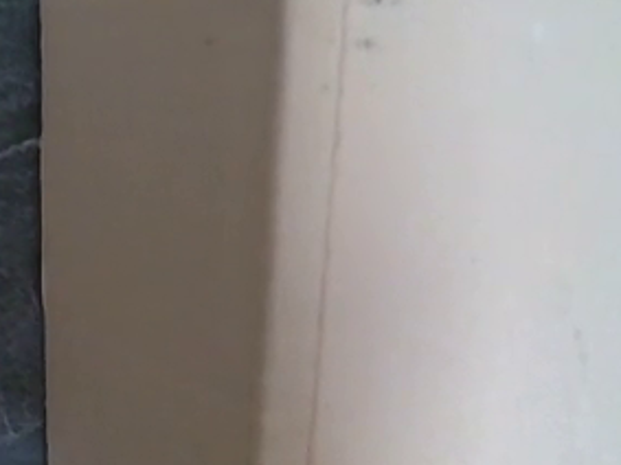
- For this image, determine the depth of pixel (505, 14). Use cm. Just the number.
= 9.1
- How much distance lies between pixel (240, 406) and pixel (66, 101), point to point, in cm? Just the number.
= 4.0
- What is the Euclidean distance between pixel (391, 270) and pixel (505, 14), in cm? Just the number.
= 2.8
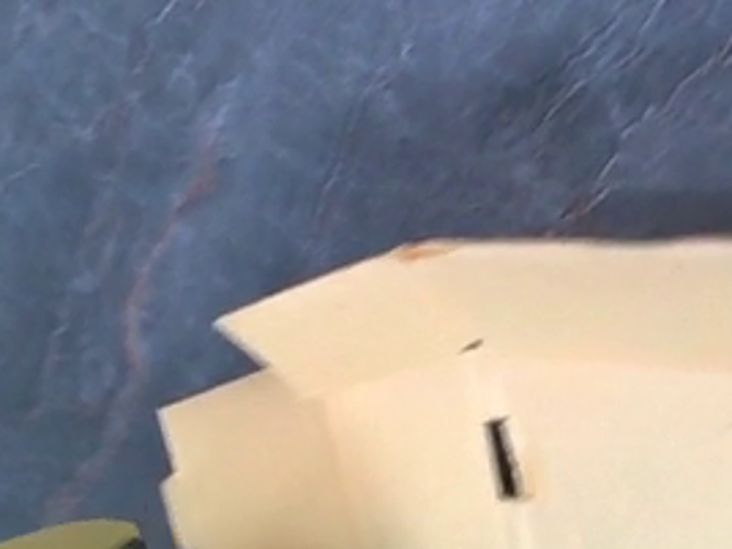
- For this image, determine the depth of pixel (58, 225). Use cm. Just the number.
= 36.4
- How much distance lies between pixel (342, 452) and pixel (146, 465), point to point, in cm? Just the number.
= 9.8
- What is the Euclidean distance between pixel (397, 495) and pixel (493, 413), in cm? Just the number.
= 4.0
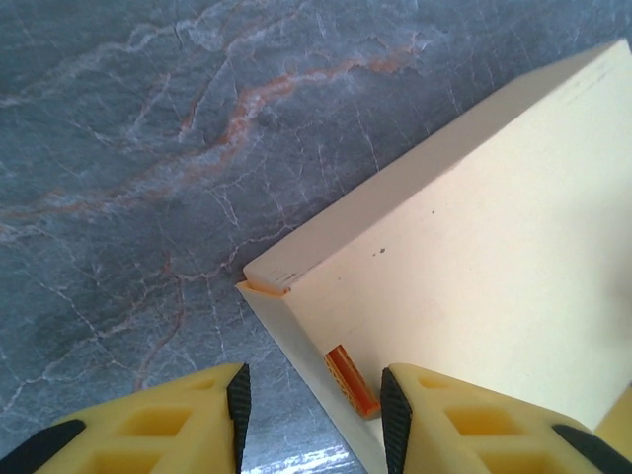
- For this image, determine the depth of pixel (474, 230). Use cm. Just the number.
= 10.5
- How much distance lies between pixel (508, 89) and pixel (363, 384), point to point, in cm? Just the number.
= 13.5
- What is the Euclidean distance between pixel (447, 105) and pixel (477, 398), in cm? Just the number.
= 12.1
